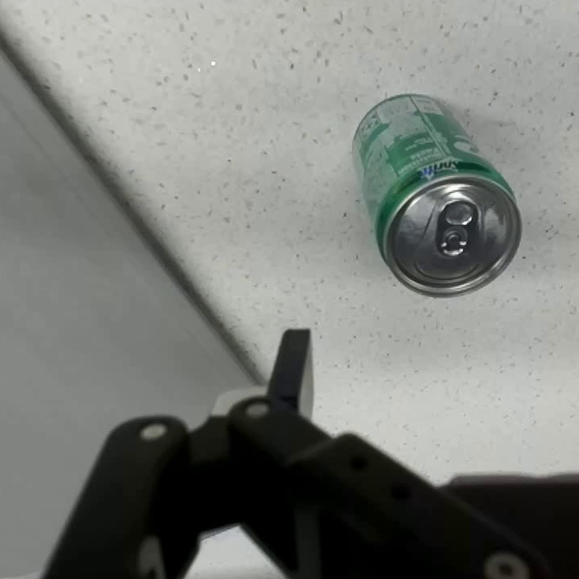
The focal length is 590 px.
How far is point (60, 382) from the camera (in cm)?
36.2
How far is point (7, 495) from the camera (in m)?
0.409
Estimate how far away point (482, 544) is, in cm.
7.2
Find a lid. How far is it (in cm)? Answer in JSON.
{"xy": [456, 227], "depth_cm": 22.3}
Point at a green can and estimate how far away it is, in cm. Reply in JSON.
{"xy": [435, 187], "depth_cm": 21.4}
